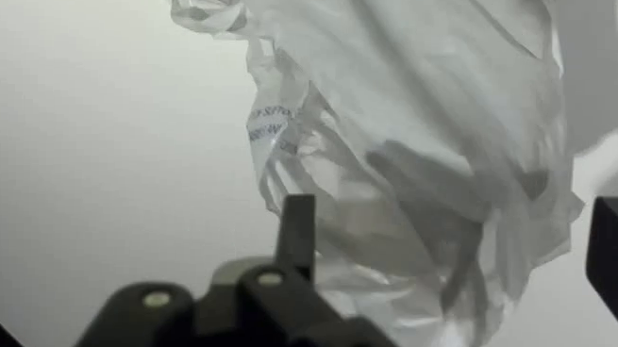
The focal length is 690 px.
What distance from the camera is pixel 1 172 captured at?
70.8cm

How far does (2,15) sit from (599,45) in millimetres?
482

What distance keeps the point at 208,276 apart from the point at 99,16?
0.28m

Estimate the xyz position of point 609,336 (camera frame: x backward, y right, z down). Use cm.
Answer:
(-59.1, 25.7, 13.9)

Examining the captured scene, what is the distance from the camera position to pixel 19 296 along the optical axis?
2.716 ft

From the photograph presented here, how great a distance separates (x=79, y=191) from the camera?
2.276ft

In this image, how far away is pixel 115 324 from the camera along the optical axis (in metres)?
0.11

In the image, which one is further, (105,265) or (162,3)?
(105,265)

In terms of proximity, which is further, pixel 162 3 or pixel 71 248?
pixel 71 248

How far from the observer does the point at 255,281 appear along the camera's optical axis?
122 mm

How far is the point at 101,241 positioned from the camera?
728 millimetres

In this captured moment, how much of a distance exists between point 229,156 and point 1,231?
0.31m

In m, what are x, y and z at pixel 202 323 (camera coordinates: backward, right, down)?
(-0.118, -0.018, 0.025)

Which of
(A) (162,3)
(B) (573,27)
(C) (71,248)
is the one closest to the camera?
(B) (573,27)

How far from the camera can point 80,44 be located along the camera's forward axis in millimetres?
590

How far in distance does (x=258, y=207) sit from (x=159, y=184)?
98mm

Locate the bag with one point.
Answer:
(420,30)

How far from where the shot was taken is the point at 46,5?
578 millimetres
